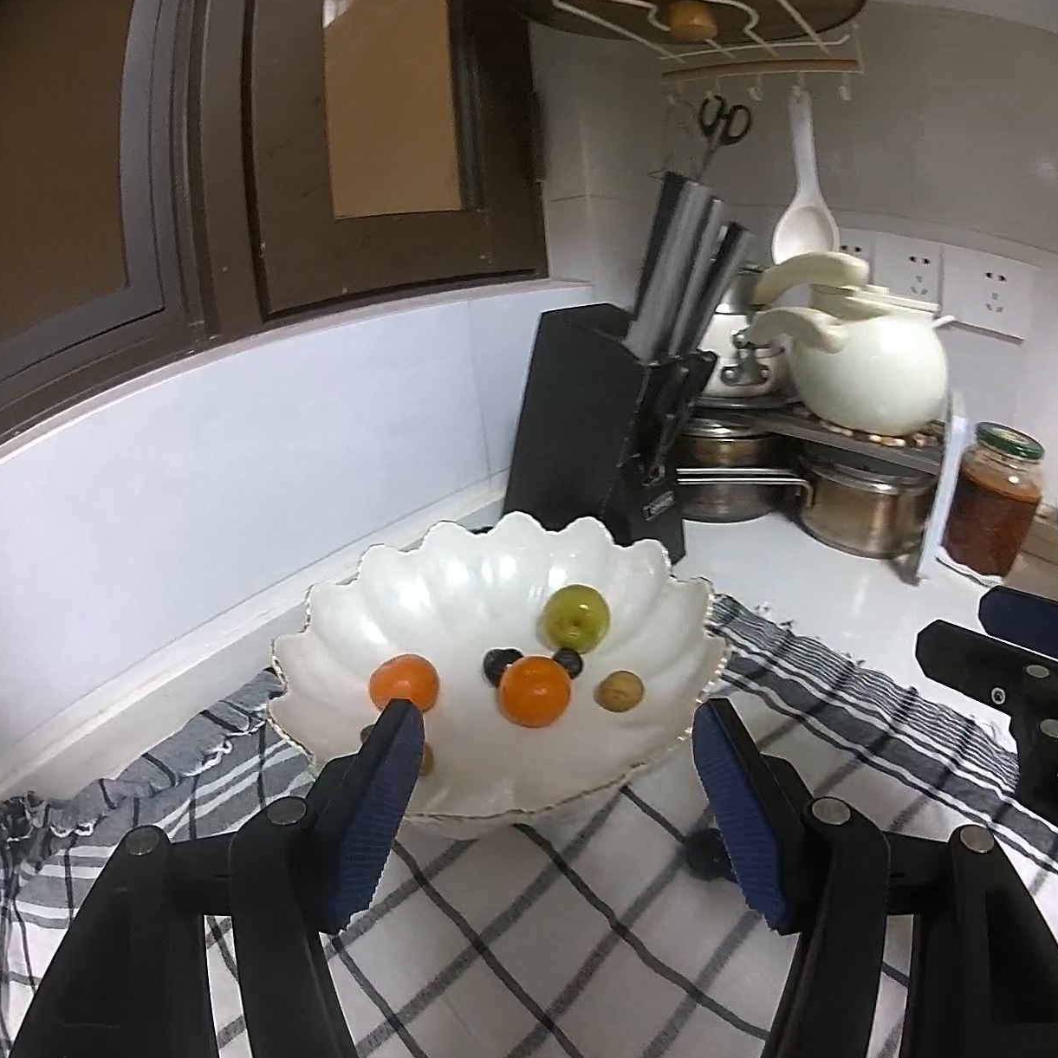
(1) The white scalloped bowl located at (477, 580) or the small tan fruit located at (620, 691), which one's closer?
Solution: small tan fruit
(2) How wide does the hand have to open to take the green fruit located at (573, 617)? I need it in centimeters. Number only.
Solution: 4.8
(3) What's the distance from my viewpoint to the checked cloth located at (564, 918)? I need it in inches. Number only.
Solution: 8.8
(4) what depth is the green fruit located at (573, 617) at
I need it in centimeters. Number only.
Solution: 36.5
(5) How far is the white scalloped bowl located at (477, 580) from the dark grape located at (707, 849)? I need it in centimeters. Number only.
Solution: 27.7
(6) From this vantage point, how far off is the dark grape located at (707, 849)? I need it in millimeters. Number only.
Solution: 232
